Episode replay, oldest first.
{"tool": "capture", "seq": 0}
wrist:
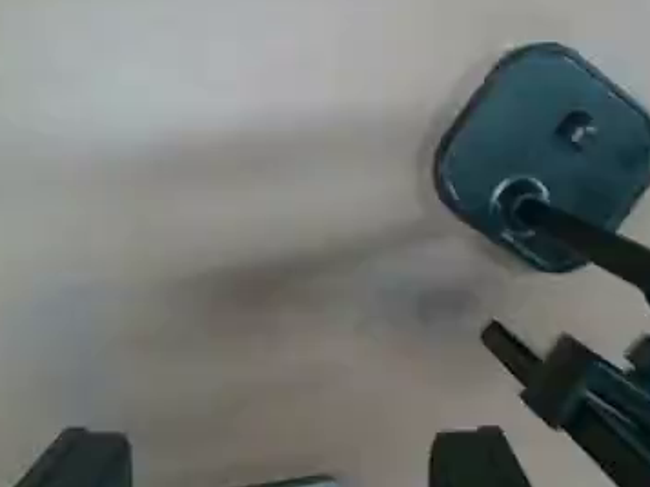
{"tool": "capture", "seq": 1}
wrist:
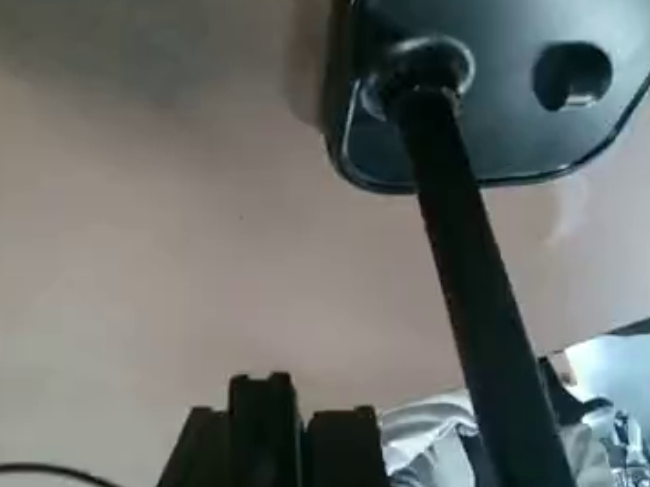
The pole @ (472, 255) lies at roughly 19.9 cm from the camera.
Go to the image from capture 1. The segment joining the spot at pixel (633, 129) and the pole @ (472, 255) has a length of 16.5 cm.
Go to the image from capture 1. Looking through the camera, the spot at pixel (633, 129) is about 31.8 cm away.
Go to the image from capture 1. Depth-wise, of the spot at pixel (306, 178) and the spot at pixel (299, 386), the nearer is the spot at pixel (306, 178).
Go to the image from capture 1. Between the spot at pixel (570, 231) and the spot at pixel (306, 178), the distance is 17.6 cm.
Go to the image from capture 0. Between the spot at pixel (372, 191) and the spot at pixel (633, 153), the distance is 16.6 cm.
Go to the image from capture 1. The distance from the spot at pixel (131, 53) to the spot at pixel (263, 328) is 24.1 cm.
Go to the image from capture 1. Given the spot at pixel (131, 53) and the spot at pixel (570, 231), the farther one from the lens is the spot at pixel (570, 231).
